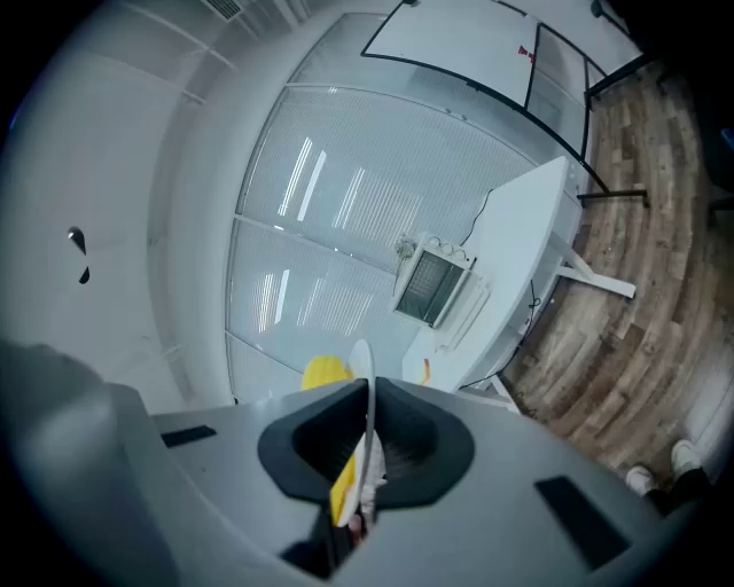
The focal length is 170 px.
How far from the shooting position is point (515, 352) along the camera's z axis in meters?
1.019

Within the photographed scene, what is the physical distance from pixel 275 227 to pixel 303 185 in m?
0.345

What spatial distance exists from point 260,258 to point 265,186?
20.92 inches

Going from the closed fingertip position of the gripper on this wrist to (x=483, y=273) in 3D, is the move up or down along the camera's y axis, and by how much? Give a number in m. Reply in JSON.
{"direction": "up", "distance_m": 0.128}

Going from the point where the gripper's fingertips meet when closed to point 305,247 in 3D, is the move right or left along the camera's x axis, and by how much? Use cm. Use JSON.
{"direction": "left", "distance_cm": 41.0}

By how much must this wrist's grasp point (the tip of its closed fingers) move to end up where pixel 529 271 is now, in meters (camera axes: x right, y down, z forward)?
(0.448, -0.111, 0.267)

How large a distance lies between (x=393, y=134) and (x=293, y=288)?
1207mm

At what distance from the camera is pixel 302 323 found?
4.110 ft

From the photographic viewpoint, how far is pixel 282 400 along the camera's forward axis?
6.6cm

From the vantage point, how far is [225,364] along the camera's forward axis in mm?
1518

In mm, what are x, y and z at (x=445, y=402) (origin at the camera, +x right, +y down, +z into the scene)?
(35, 50, 67)

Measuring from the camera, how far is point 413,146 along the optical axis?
0.826 m

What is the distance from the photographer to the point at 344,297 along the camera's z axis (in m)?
1.144

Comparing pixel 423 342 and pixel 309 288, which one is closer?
pixel 423 342

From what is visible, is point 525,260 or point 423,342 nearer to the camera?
point 525,260

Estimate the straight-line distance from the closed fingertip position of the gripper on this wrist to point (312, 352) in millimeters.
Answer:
1356

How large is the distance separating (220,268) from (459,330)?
5.686 feet

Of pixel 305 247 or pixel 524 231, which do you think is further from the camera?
pixel 305 247

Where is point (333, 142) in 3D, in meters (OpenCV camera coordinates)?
(-0.224, -0.947, 0.882)

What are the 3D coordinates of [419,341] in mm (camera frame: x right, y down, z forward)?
(314, 304, 1032)

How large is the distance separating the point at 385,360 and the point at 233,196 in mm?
1710

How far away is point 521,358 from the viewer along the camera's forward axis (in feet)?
3.107

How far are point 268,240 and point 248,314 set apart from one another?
691 millimetres

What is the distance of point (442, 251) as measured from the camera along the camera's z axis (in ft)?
2.309

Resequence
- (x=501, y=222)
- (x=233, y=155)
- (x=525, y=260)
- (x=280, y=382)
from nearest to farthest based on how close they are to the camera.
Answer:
(x=525, y=260), (x=501, y=222), (x=233, y=155), (x=280, y=382)

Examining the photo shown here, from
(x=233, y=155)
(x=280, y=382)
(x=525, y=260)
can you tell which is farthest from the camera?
(x=280, y=382)

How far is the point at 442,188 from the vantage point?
2.872 feet
